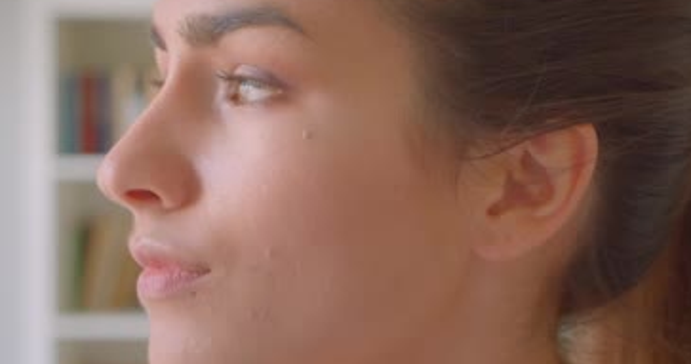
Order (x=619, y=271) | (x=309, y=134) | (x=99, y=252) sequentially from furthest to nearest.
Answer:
(x=99, y=252) → (x=619, y=271) → (x=309, y=134)

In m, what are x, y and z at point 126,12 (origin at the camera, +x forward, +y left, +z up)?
(2.15, 0.51, 0.40)

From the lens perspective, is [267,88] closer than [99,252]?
Yes

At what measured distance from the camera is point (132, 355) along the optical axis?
2.39 metres

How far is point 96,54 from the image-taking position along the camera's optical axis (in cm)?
244

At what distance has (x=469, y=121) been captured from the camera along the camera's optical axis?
0.69 metres

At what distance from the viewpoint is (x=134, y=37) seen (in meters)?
2.45

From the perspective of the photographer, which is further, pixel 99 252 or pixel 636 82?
pixel 99 252

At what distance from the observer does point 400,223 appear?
2.15ft

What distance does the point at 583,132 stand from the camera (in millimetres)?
702

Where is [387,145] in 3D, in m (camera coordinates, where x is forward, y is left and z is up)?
(0.65, -0.03, 0.03)

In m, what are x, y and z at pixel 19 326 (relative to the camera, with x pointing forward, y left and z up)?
(2.56, 0.91, -0.41)

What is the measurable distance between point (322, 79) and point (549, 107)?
0.61 feet

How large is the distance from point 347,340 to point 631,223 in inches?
12.4

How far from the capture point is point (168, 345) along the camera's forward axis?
66cm

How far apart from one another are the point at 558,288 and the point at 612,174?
120mm

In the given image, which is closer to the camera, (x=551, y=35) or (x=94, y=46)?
(x=551, y=35)

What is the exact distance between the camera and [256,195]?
24.9 inches

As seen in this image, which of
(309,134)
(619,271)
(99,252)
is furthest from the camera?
(99,252)

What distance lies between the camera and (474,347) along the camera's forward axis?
0.73 m

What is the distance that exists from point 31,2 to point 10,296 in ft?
2.88

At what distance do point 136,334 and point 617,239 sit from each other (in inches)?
61.3

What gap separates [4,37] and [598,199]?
7.21ft
